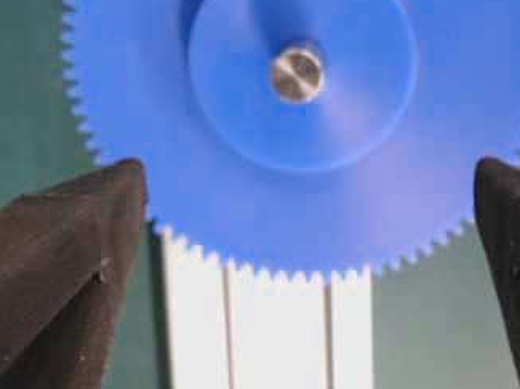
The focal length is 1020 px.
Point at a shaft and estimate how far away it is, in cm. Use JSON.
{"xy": [298, 72], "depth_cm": 23.1}
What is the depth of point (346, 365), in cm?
32.0
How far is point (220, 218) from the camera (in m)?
0.26
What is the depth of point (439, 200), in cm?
25.8
